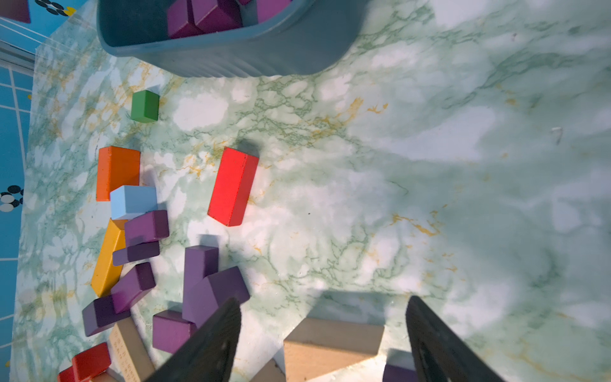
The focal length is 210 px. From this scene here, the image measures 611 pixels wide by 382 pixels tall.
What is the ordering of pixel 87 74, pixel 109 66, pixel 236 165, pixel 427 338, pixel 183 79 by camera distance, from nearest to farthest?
pixel 427 338 → pixel 236 165 → pixel 183 79 → pixel 109 66 → pixel 87 74

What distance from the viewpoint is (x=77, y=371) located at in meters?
0.24

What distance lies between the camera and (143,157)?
0.26 meters

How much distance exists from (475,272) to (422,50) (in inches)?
5.18

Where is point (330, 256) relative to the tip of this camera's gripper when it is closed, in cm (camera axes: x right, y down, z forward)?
(0.9, -0.3, 6.1)

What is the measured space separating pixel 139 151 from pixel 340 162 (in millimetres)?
262

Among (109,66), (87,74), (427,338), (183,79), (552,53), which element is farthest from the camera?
(87,74)

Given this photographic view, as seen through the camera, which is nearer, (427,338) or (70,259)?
(427,338)

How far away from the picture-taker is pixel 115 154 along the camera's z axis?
0.797 feet

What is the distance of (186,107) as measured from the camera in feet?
0.77

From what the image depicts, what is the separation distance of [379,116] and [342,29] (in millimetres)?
55

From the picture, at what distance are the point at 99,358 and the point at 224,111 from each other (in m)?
0.32

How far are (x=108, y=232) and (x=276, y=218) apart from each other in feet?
0.78

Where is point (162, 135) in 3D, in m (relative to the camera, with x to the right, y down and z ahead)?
(-0.180, -0.056, 0.248)

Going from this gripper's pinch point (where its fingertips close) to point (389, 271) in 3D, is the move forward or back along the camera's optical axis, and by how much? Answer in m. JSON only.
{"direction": "forward", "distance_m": 0.044}

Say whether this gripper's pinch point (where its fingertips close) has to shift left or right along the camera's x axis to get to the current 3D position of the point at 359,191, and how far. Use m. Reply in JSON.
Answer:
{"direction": "right", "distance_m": 0.029}

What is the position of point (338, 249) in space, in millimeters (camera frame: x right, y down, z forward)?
(16, 42, 154)

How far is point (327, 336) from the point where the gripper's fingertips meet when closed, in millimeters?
53

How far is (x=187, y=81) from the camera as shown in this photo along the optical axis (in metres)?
0.24

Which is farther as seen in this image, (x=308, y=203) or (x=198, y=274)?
(x=198, y=274)

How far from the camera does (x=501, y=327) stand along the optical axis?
11.5 cm

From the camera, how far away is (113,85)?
0.31 meters

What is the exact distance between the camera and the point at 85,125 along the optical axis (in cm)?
33.7

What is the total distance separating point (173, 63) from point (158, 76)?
0.11 meters

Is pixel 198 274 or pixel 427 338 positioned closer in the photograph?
pixel 427 338

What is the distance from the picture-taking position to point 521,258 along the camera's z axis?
114 mm

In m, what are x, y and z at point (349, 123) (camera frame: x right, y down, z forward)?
(0.024, -0.044, 0.157)
